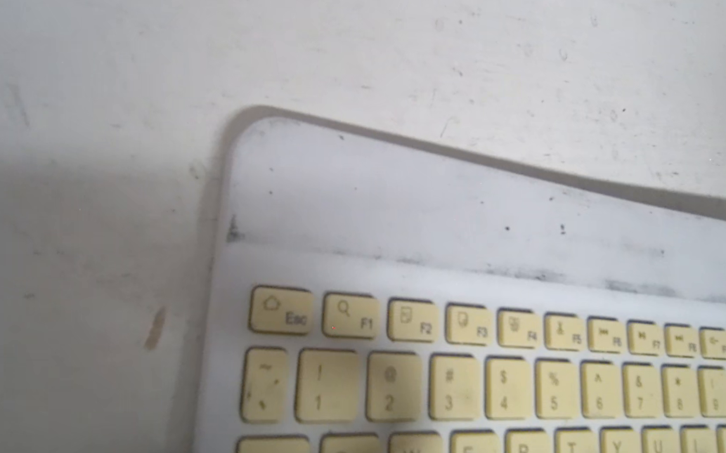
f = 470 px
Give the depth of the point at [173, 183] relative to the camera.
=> 9.8 centimetres.
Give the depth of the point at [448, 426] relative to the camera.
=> 10.8 centimetres.
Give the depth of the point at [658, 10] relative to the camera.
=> 19.5 centimetres.
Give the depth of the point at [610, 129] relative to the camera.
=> 17.2 centimetres.
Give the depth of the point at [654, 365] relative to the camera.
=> 13.9 centimetres.
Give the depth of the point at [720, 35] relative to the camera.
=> 21.7 centimetres.
